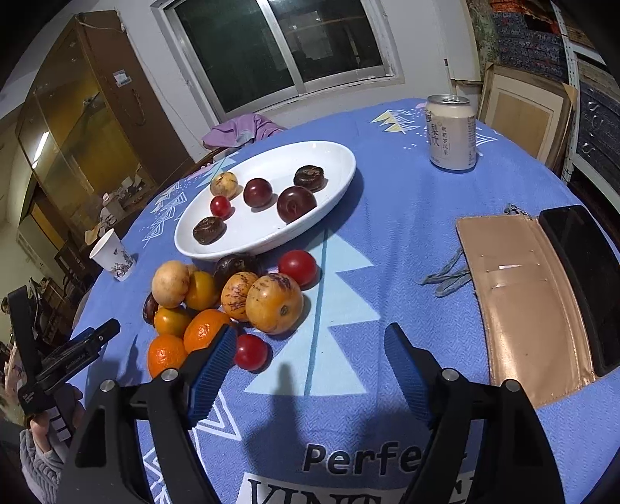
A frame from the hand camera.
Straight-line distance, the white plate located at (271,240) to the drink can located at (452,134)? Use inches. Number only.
9

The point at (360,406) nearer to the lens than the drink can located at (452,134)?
Yes

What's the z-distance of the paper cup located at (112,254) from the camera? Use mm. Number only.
316

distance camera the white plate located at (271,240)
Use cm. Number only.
20

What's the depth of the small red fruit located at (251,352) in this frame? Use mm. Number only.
153

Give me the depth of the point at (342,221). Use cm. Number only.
24

